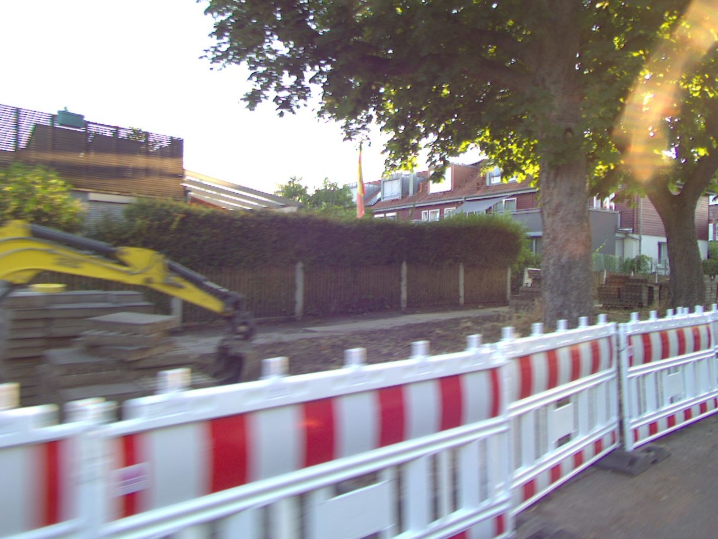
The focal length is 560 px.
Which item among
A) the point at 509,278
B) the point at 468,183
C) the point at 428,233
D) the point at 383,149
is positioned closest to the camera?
the point at 428,233

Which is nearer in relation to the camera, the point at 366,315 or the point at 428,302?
the point at 366,315

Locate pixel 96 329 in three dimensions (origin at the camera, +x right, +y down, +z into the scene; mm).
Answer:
(-1962, 431, 4052)

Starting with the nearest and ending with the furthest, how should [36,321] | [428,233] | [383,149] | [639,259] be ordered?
[36,321], [428,233], [383,149], [639,259]

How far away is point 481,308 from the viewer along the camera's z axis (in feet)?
42.3

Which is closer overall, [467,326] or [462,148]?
[467,326]

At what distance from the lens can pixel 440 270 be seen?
1457cm

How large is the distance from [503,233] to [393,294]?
4719mm

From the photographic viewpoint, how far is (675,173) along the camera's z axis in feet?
48.0

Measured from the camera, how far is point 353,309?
1239 cm

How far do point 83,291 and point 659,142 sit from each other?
1392cm

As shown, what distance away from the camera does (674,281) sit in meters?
13.2

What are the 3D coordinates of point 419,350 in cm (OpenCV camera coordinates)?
(81, 104, 756)

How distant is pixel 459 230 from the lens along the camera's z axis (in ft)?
49.2

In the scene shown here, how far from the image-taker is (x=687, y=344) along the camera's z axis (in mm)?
5553

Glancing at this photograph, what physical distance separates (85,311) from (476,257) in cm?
1215

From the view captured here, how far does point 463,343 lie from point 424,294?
6.15m

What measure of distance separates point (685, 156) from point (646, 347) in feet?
34.8

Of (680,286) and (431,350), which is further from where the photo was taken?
(680,286)

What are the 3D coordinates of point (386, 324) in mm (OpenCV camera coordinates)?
(477, 935, 9877)

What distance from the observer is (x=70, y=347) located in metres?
4.11

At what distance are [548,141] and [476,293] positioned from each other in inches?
308

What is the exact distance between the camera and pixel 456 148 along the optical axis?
14139mm
